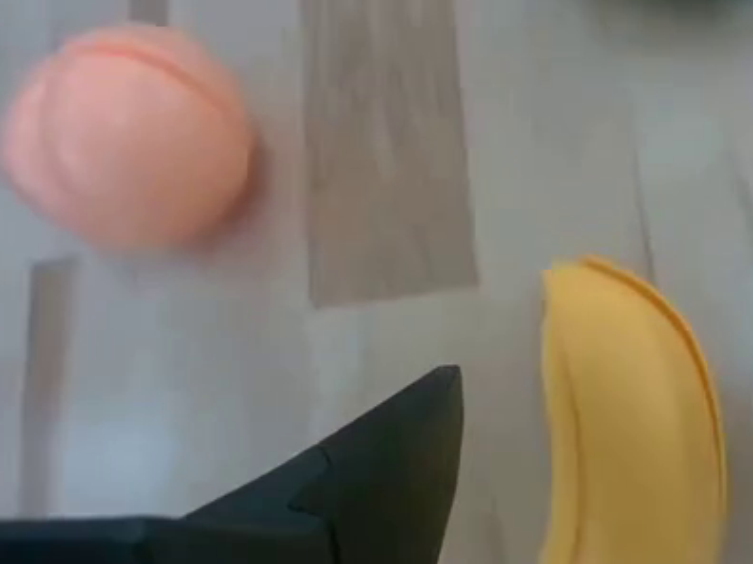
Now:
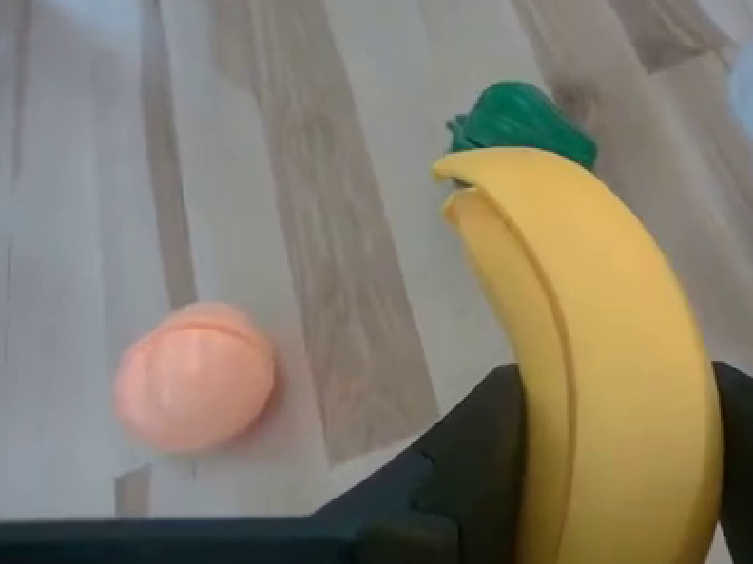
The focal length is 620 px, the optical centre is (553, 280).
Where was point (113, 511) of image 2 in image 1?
[25, 311]
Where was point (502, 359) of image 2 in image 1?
[583, 208]
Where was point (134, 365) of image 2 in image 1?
[29, 99]
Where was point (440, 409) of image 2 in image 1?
[478, 261]
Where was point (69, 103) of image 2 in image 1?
out of view
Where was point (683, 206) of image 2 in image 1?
out of view
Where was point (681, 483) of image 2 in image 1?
moved
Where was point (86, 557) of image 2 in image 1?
on the gripper
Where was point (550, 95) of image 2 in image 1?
out of view
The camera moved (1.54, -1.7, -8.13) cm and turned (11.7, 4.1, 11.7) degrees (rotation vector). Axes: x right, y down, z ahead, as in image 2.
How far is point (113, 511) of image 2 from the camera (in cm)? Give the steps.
Same point in image 1: (25, 311)
Lens distortion: too large to triangulate
Depth: about 23.9 cm
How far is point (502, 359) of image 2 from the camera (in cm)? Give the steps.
Same point in image 1: (583, 208)
Lens distortion: small
Corrected for the turn = (583, 208) rotated by (-11.7, -4.1, -11.7) degrees = (536, 334)
Shift in x = 536 - 502 = 34 px
Pixels from centre = 536 - 553 = -17 px
Depth = (focal length * move right - pixels from centre * move ahead) / shift = (620 * 1.54 - (-17) * (-8.13)) / 34 = (954.8 - 138.21) / 34 = 816.59 / 34 = 24.0 cm
